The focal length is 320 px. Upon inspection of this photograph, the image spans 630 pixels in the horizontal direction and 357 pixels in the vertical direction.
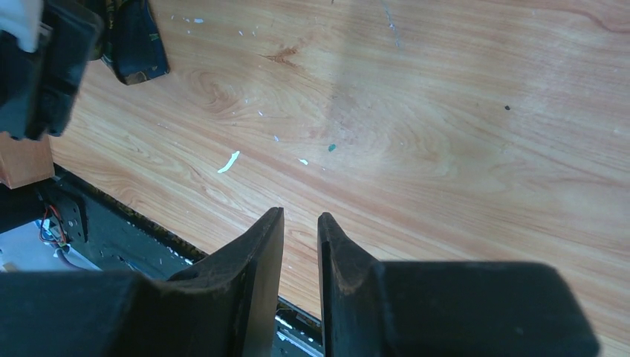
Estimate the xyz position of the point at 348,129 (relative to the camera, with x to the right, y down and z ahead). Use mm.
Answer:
(23, -30, 201)

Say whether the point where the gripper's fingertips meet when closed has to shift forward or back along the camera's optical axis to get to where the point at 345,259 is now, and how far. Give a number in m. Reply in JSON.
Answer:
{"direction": "back", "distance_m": 0.064}

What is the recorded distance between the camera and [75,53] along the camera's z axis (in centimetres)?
16.2

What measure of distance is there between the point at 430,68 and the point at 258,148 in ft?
0.430

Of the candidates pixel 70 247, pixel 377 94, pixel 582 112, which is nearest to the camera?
pixel 582 112

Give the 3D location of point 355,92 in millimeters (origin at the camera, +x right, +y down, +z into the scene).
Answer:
(26, -50, 190)

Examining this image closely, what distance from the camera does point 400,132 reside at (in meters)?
0.186

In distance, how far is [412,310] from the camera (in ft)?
0.101

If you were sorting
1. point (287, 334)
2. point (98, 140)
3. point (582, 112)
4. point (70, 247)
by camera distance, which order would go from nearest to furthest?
point (582, 112), point (287, 334), point (98, 140), point (70, 247)

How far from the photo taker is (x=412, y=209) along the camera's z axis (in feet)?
0.652

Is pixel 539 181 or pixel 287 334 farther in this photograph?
pixel 287 334

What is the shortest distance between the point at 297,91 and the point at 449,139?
0.321 feet

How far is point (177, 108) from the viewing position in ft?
0.878

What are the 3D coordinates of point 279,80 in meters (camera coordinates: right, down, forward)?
(-0.021, -0.064, 0.212)

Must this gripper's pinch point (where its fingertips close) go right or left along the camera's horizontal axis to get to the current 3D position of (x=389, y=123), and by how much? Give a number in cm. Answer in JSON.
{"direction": "right", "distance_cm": 5.2}

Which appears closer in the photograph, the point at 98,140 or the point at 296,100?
the point at 296,100

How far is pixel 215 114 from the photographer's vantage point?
249mm

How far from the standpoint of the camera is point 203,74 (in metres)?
0.242

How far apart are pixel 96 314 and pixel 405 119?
175 mm

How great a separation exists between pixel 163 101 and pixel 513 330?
0.295 m

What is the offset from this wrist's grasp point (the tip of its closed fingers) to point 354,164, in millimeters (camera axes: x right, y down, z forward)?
(33, -26, 58)

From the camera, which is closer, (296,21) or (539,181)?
(539,181)

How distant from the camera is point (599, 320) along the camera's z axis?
17.0cm

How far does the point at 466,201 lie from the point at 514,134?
4.4cm

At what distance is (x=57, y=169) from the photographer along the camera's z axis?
0.419m

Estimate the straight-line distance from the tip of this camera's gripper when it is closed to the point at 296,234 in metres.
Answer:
0.108

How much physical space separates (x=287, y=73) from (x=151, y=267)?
305mm
